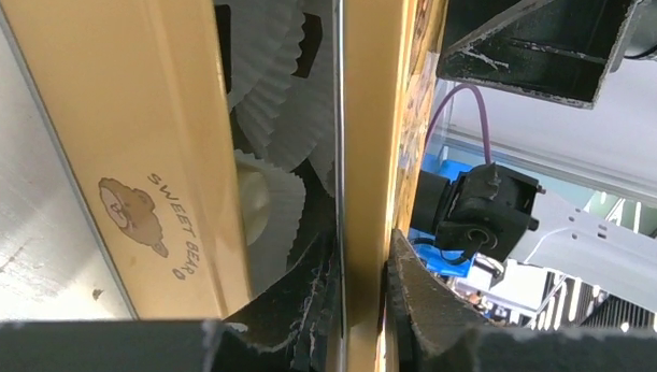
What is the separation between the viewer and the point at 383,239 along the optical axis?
0.340 feet

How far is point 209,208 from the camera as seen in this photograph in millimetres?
110

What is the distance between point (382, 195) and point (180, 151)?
0.043 m

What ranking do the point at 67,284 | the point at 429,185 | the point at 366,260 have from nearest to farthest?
the point at 366,260 → the point at 67,284 → the point at 429,185

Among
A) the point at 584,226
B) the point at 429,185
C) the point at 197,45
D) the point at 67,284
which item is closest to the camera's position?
the point at 197,45

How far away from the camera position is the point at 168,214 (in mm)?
122

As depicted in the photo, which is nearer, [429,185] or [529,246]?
[529,246]

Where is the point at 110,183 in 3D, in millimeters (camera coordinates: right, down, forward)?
(-57, -1, 127)

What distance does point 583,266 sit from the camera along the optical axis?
40.4cm

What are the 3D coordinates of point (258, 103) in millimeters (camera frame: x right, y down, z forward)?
(-25, -30, 167)

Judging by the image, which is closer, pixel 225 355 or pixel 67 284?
pixel 225 355

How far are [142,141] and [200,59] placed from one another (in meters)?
0.031

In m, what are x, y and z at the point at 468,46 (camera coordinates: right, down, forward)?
(0.065, -0.066, 0.212)

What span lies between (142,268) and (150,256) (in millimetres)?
11

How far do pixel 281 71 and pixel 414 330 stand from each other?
123mm

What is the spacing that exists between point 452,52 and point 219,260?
0.151 meters

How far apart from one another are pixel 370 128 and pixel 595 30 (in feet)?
0.573

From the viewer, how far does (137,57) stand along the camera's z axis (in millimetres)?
88

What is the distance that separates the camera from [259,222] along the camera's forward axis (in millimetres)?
200

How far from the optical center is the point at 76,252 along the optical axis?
147 millimetres

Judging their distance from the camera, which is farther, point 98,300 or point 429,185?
point 429,185

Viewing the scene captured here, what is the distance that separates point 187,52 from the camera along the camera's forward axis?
0.272 ft

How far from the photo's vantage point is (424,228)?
0.463 m
